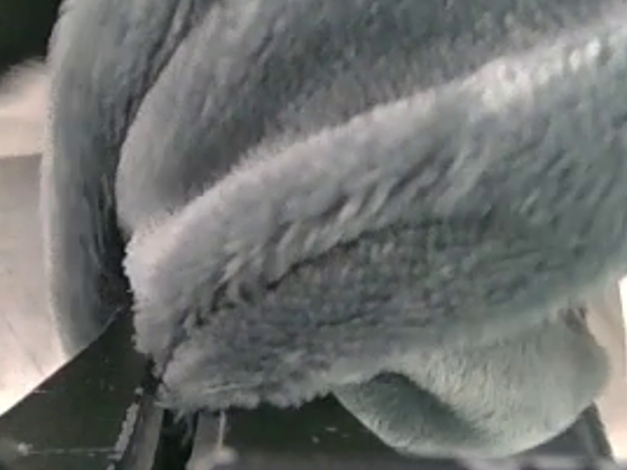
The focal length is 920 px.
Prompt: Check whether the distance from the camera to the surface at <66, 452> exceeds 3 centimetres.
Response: yes

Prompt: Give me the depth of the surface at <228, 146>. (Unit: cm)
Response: 9.1 centimetres

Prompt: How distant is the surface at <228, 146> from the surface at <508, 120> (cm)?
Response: 2.9 centimetres

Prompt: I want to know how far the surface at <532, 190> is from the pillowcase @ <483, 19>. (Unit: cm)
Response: 1.5 centimetres

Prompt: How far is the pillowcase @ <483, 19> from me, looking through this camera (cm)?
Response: 7.9 centimetres

